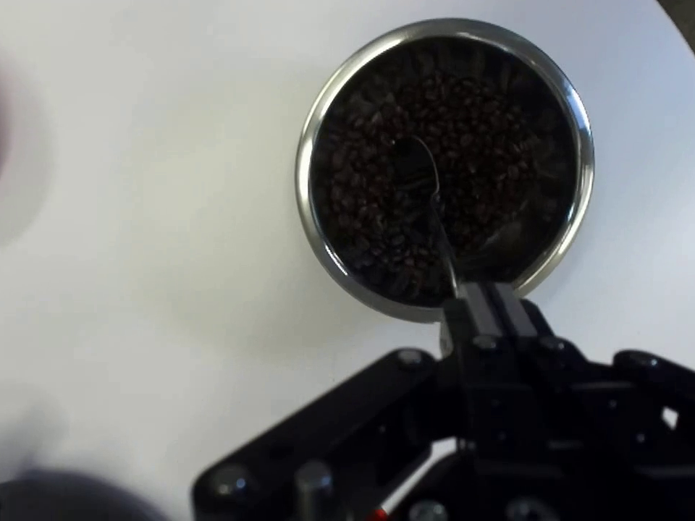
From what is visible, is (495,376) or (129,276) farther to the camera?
(129,276)

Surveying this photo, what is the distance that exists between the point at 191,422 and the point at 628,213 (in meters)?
0.41

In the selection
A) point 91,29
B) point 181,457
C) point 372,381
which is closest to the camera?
point 372,381

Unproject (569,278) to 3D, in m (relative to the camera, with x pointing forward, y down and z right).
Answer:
(0.441, 0.016, 0.190)

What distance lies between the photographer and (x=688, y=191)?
16.85 inches

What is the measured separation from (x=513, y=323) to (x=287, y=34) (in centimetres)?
32.2

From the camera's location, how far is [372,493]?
0.353 ft

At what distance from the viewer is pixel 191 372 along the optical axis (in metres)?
0.45

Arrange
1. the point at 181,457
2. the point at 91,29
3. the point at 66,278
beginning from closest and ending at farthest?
the point at 91,29 → the point at 66,278 → the point at 181,457

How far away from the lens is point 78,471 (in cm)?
45.9

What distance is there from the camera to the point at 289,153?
1.356ft

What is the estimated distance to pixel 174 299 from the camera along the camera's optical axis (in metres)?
0.43

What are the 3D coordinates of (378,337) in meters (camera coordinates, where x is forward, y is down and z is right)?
(0.445, 0.065, 0.026)

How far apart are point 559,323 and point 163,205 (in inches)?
13.37

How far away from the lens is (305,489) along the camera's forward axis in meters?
0.09

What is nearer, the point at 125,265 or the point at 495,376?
the point at 495,376

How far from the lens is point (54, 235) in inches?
16.51

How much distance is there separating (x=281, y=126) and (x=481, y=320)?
303 mm

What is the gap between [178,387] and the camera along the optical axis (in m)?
0.45

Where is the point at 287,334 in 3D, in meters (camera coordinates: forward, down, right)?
(0.442, 0.061, -0.049)

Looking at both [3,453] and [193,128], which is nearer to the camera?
[193,128]

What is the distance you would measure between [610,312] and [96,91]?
0.45 metres

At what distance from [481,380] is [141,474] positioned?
0.43 meters
